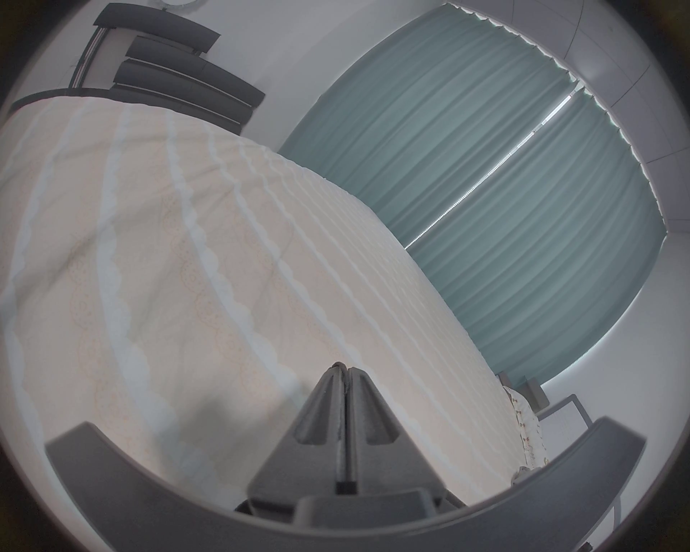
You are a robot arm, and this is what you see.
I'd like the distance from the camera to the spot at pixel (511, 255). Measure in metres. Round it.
1.04 metres

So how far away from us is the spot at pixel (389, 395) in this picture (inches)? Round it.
7 inches

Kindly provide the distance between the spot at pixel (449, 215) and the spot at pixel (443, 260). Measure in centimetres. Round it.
32 centimetres

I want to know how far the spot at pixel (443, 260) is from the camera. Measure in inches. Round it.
49 inches

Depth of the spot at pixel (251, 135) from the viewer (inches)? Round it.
55 inches

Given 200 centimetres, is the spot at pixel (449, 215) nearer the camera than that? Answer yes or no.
Yes

